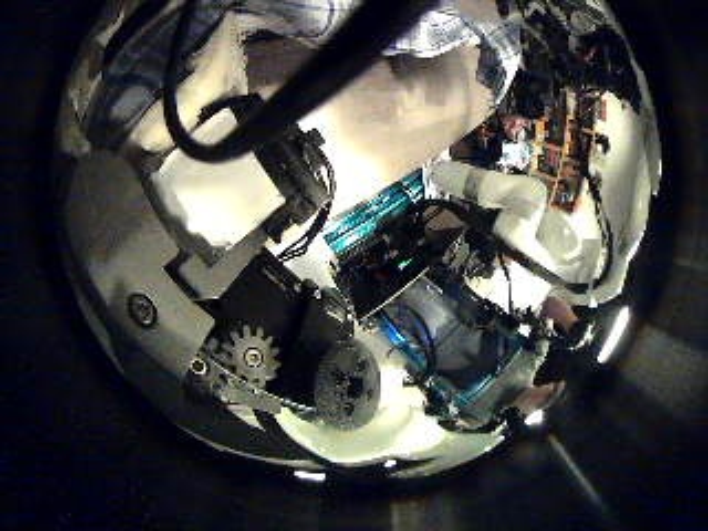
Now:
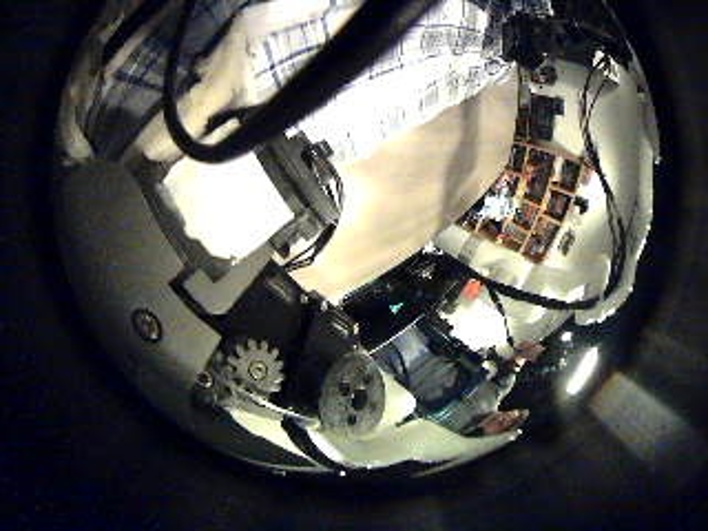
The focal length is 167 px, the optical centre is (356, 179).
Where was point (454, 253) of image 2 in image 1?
[458, 191]
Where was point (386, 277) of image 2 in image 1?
[384, 229]
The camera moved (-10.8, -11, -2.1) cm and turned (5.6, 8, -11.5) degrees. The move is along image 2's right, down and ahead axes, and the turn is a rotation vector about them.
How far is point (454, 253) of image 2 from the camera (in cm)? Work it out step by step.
In image 1: (458, 191)
Lens distortion: too large to triangulate
Estimated depth ~ 45.0 cm
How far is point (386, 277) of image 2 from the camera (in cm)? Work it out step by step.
In image 1: (384, 229)
Lens distortion: too large to triangulate
Estimated depth ~ 46.0 cm
